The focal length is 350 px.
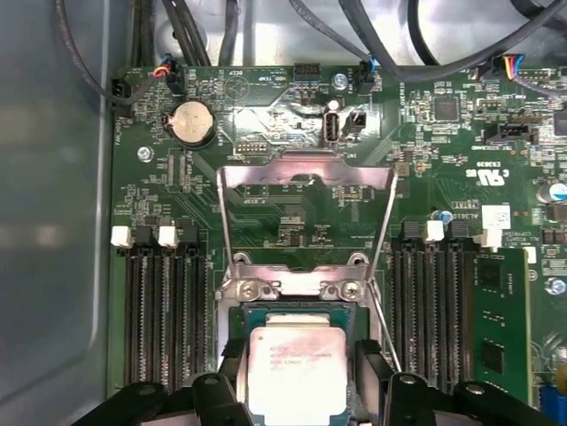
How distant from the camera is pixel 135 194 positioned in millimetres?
168

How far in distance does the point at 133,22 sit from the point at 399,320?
0.206 metres

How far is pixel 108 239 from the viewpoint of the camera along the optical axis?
0.166m

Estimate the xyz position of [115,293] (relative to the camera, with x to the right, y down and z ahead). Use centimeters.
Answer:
(-7.8, 3.6, 16.4)

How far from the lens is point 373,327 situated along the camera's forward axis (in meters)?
0.161

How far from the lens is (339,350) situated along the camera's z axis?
15.7cm

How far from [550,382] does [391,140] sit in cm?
13.4

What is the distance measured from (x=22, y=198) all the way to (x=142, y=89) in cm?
6.9

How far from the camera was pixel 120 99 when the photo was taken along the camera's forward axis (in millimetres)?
155

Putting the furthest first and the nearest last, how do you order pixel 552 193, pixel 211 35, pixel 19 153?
pixel 211 35 > pixel 552 193 > pixel 19 153

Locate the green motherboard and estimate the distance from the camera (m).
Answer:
[442,178], 0.168 m

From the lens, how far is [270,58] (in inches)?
7.36

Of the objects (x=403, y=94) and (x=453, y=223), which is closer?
(x=453, y=223)

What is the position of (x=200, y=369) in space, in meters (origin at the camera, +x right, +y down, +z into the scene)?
(-0.037, 0.070, 0.161)

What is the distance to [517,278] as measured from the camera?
0.134m

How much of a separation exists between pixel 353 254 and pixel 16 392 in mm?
137

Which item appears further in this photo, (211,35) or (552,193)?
(211,35)

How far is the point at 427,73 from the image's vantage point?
0.529 feet
